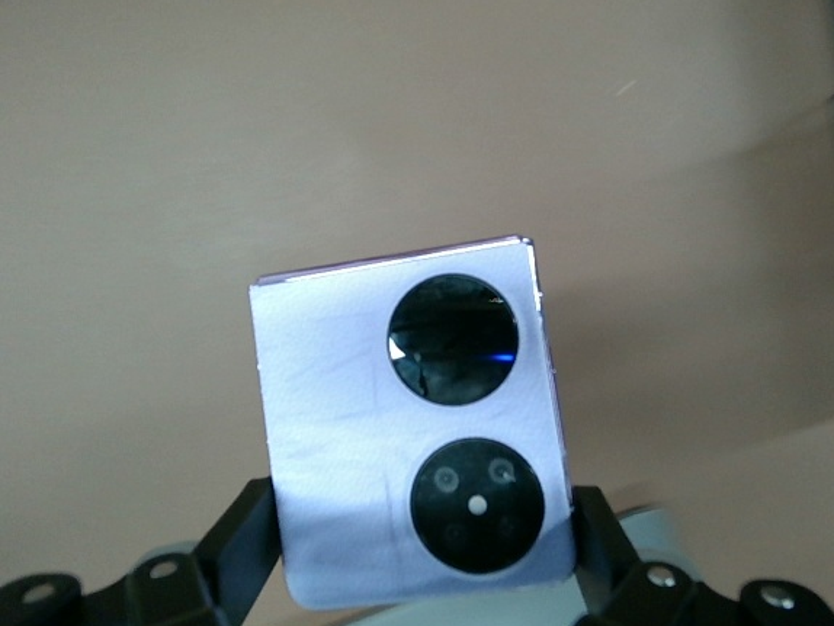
### Judging by the image, how wide do you think the small squarish white-lavender phone at (417, 449) is? (in centimeters) Spell it out.
Seven centimetres.

### Depth estimate for the small squarish white-lavender phone at (417, 449), please. (in centimeters) Spell it out.
Fourteen centimetres.

